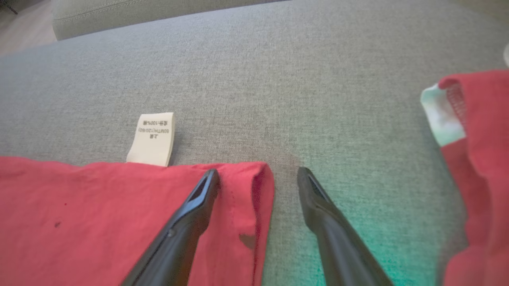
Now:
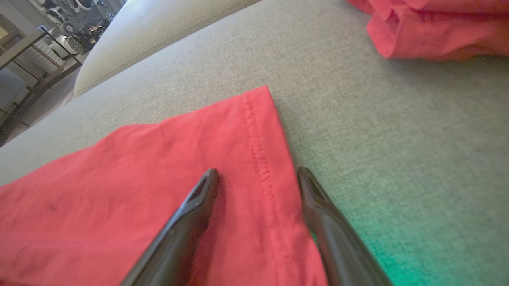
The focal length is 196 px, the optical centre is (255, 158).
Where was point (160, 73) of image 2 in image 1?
[124, 109]
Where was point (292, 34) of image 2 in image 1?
[329, 166]
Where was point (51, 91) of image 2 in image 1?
out of view
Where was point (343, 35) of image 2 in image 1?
[406, 234]
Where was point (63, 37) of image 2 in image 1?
out of view
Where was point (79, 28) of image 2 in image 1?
out of view
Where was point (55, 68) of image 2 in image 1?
out of view
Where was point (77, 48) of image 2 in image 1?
out of view
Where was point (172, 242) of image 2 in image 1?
on the gripper
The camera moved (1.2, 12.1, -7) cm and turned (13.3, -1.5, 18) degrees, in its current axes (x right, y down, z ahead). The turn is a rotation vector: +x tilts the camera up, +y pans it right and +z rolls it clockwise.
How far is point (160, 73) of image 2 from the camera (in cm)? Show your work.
In image 1: (124, 109)
Lens distortion: small
Without the rotation = (124, 109) rotated by (-13.3, 1.5, -18) degrees = (131, 196)
Shift in y = 196 - 73 = 123 px
Pixels from centre = 196 - 158 = 38 px
Depth = (focal length * move down - pixels from centre * move ahead) / shift = (196 * 12.1 - 38 * (-7)) / 123 = (2371.6 - (-266)) / 123 = 2637.6 / 123 = 21.4 cm
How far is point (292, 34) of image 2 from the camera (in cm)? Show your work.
In image 1: (329, 166)
Lens distortion: small
Without the rotation = (329, 166) rotated by (-13.3, 1.5, -18) degrees = (343, 187)
Shift in y = 187 - 34 = 153 px
Pixels from centre = 187 - 158 = 29 px
Depth = (focal length * move down - pixels from centre * move ahead) / shift = (196 * 12.1 - 29 * (-7)) / 153 = (2371.6 - (-203)) / 153 = 2574.6 / 153 = 16.8 cm
